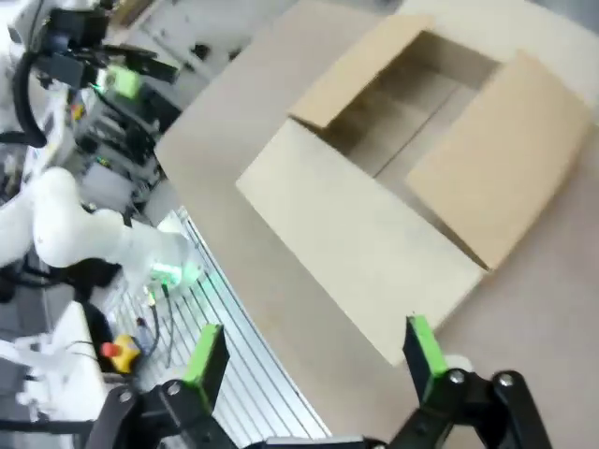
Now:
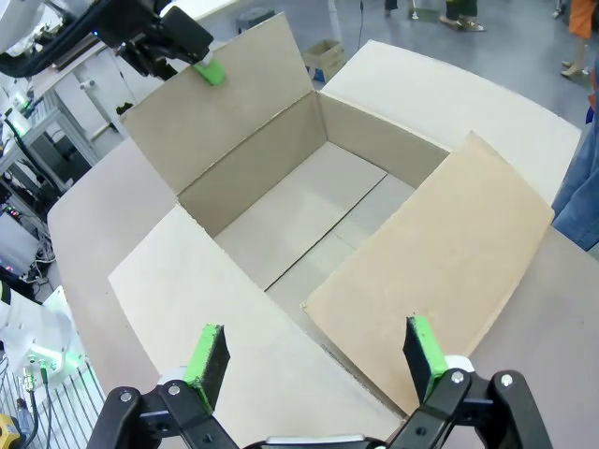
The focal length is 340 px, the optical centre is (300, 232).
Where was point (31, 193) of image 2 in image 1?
[116, 140]
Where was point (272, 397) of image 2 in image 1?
[384, 256]
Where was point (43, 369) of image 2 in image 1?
[164, 285]
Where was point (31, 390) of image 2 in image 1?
[153, 305]
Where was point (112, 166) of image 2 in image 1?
[212, 98]
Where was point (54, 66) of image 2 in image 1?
[120, 24]
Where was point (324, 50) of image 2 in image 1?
out of view
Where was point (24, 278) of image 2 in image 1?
hidden
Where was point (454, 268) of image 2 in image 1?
[516, 153]
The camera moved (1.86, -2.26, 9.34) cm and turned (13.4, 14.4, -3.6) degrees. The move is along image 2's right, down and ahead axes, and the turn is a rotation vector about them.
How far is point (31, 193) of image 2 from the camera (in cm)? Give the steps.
In image 1: (116, 140)
Lens distortion: too large to triangulate
Depth by eye ~ 169.2 cm
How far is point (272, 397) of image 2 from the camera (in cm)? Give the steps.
In image 1: (384, 256)
Lens distortion: too large to triangulate
Depth by eye ~ 25.2 cm
